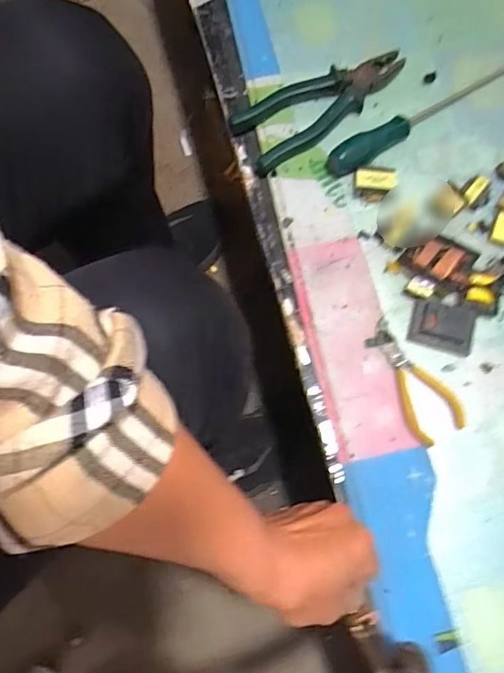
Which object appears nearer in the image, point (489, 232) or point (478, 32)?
point (489, 232)

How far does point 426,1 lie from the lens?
21.51 inches

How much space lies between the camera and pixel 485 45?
53.0 cm

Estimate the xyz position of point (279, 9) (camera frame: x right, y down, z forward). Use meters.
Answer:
(0.032, -0.381, 0.553)

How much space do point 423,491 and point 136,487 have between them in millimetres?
275

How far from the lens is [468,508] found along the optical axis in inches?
16.02

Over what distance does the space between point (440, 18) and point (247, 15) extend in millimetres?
225

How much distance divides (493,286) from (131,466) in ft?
1.213

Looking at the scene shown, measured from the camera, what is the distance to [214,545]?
27.6 cm

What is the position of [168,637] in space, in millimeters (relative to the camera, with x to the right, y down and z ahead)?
(-105, 381, 644)

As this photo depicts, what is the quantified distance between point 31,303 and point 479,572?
15.53 inches

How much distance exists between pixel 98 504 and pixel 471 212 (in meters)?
0.434

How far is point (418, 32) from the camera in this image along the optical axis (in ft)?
1.752

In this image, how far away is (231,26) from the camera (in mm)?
558

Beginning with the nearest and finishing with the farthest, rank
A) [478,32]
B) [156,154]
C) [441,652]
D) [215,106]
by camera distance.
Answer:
[441,652], [478,32], [215,106], [156,154]

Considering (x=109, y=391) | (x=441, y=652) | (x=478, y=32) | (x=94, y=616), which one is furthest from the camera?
(x=94, y=616)

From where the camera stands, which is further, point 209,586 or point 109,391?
point 209,586

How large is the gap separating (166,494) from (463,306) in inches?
12.79

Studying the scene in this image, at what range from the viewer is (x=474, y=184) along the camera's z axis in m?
0.470

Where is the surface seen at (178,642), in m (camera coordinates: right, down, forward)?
(-0.093, 0.387, 0.643)

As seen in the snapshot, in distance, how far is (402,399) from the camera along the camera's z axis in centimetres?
43.3

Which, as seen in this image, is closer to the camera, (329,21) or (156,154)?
(329,21)

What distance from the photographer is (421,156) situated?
496mm
